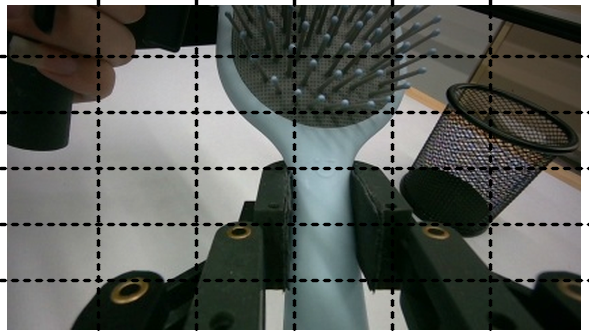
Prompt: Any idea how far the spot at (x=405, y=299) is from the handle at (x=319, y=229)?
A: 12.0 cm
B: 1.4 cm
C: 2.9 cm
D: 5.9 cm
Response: C: 2.9 cm

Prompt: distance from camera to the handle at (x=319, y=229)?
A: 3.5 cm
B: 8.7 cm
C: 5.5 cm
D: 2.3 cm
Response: B: 8.7 cm

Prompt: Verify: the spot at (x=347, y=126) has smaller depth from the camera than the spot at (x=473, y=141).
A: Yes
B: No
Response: A: Yes

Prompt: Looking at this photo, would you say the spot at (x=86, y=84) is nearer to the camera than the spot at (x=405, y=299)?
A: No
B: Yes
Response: A: No

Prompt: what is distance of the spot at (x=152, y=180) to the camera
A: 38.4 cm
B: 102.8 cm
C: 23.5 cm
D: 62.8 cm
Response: C: 23.5 cm

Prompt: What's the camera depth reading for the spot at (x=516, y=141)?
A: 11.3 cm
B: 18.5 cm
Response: B: 18.5 cm

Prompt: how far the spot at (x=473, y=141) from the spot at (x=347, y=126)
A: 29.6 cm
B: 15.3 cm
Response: B: 15.3 cm

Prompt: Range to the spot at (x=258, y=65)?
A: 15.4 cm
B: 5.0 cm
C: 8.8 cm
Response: C: 8.8 cm

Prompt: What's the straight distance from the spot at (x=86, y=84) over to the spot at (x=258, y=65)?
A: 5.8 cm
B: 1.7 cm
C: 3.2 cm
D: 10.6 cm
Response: D: 10.6 cm

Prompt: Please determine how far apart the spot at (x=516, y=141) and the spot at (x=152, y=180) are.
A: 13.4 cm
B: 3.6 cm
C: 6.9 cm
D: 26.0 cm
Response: D: 26.0 cm

